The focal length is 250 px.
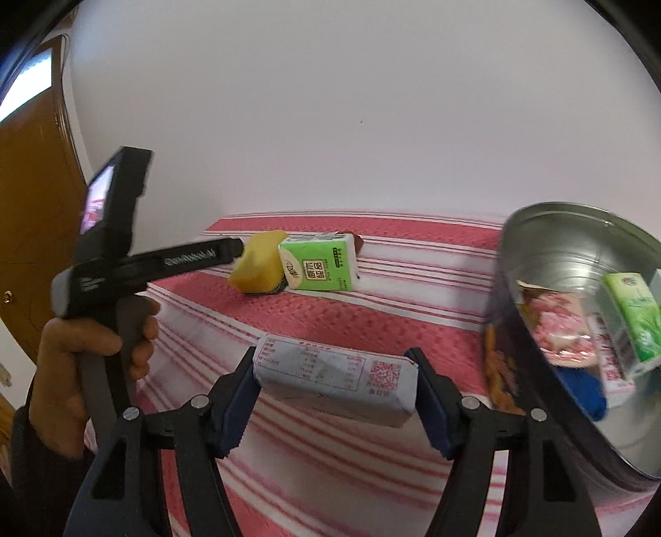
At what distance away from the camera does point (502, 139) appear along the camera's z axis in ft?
0.771

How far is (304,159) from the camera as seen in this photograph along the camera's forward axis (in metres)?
0.375

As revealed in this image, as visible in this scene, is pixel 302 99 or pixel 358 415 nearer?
pixel 358 415

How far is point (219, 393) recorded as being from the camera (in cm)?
8.0

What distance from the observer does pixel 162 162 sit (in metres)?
0.520

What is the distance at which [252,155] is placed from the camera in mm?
407

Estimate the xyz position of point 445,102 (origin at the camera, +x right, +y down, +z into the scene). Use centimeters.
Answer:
(14.5, -23.3, 24.1)

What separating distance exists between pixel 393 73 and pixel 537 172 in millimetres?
233

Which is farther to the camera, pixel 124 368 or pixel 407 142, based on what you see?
pixel 407 142

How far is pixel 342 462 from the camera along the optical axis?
12.0 cm

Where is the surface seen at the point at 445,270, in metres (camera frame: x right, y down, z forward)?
(0.116, -0.013, 0.242)

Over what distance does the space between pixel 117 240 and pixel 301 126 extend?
32.8 cm

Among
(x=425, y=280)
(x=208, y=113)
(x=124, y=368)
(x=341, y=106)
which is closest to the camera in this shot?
(x=124, y=368)

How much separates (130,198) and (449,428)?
0.650 feet

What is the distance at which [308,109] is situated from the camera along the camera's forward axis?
12.39 inches

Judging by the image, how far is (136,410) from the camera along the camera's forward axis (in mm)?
62

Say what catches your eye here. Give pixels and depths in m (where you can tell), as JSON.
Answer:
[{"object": "round metal tin", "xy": [578, 248]}, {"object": "green pack", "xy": [636, 318]}, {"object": "brown door", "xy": [29, 207]}, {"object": "white wrapped packet", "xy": [337, 378], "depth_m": 0.091}, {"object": "sponge", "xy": [260, 267]}, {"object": "pink snack bag", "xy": [554, 326]}]

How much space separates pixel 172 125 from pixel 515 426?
0.714m
